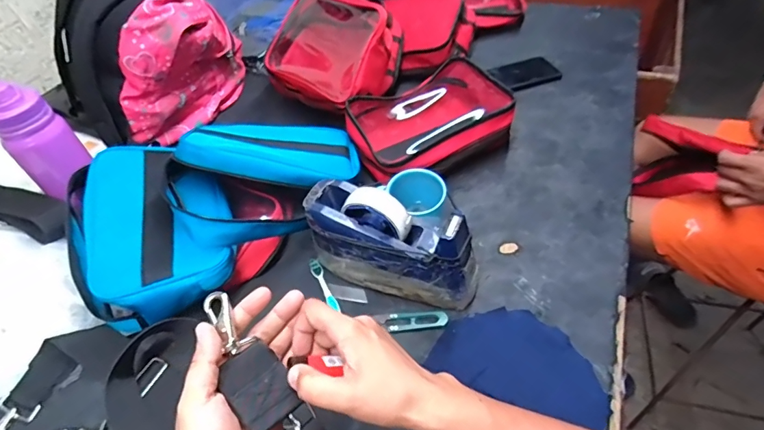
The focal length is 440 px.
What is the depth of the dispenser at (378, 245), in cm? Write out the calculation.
Endpoints: (307, 218), (478, 269)
Physical size: about 21.5 cm
Size in pixels = sqrt((478 - 307)^2 + (269 - 218)^2) = 178 px
Depth = focal length * physical size / size in pixels = 440 * 21.5 / 178 = 53.1 cm
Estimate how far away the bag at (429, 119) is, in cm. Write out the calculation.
Endpoints: (359, 153), (512, 93)
Physical size: about 26.2 cm
Size in pixels = sqrt((512 - 359)^2 + (153 - 93)^2) = 164 px
Depth = focal length * physical size / size in pixels = 440 * 26.2 / 164 = 70.3 cm
